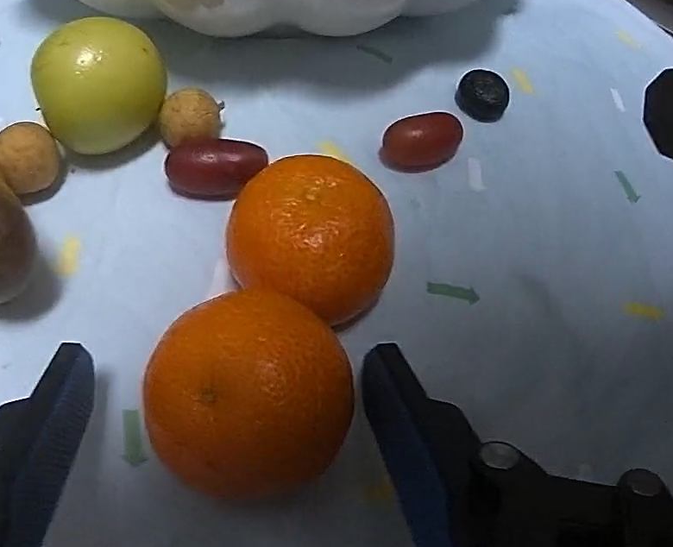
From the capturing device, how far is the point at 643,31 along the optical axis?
24.5 centimetres

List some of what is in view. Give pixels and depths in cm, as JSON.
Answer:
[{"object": "small tan fruit", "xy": [26, 157], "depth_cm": 14.5}, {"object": "pale blue tablecloth", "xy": [535, 338], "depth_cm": 15.1}]

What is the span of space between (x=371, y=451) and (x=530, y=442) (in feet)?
0.146

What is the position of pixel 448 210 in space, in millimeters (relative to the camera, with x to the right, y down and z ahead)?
(38, -20, 173)

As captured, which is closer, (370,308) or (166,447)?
(166,447)

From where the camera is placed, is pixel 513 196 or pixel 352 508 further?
pixel 513 196

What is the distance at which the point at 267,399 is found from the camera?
10.1 cm

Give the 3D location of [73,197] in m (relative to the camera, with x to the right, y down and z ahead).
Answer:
(-0.089, -0.025, 0.163)

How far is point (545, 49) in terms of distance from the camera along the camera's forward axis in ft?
0.744

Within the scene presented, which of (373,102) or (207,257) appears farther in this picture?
(373,102)

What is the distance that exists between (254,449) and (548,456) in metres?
0.084

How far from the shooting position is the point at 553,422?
0.138 m

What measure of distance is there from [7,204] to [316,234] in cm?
7.8

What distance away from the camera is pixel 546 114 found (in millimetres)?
203

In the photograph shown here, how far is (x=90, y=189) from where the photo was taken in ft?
0.540

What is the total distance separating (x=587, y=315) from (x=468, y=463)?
0.314ft

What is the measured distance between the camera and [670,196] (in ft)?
0.611

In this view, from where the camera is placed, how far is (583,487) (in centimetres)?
8.0
